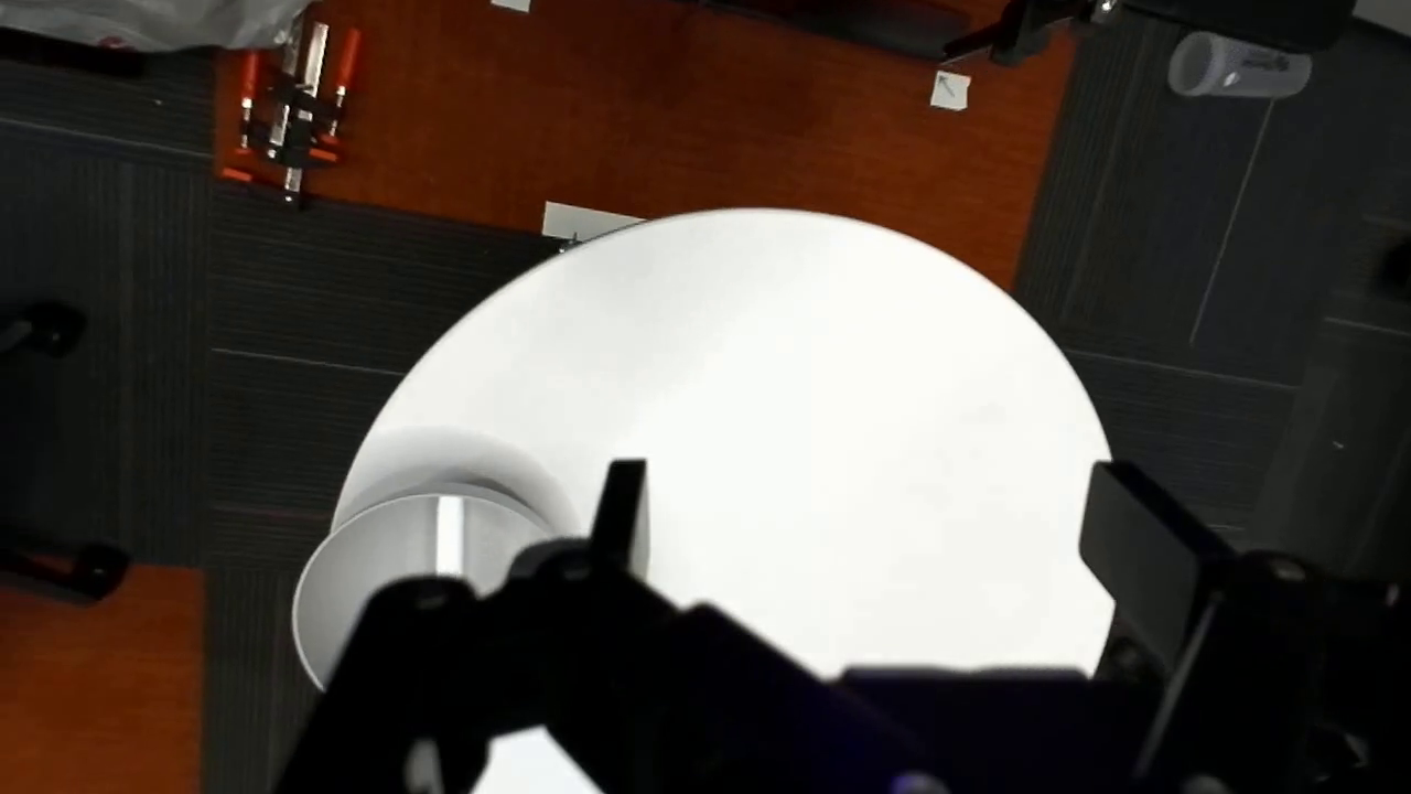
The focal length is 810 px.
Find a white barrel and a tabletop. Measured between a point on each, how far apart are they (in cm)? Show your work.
White barrel: pixel (451, 535), depth ≈ 55.1 cm
Tabletop: pixel (838, 385), depth ≈ 57.1 cm
Difference across the image ≈ 28.6 cm
Depth difference = 57.1 − 55.1 = 2.0 cm
Distance = √(difference across the image² + depth difference²) = √(28.6² + 2.0²) = 28.7 cm
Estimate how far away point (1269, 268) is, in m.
1.476
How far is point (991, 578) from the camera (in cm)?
64.3
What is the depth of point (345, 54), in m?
1.081
